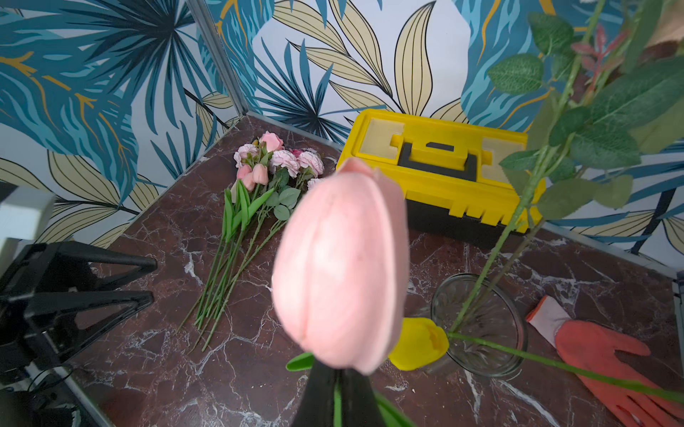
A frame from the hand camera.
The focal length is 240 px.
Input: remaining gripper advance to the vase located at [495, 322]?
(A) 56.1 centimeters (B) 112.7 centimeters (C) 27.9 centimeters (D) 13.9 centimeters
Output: D
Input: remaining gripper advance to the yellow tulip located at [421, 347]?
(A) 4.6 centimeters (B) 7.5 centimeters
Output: A
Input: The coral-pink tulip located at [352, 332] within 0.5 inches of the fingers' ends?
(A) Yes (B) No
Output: B
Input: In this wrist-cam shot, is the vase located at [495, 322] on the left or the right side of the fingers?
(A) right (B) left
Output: A
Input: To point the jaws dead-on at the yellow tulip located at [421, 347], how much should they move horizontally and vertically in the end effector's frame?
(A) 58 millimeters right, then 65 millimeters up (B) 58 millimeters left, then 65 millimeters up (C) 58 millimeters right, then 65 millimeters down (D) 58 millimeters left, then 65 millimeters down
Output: C
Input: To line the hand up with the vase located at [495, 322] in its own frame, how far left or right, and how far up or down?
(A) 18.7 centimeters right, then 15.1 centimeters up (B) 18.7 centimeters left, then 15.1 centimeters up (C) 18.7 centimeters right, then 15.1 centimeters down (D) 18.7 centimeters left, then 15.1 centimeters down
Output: C
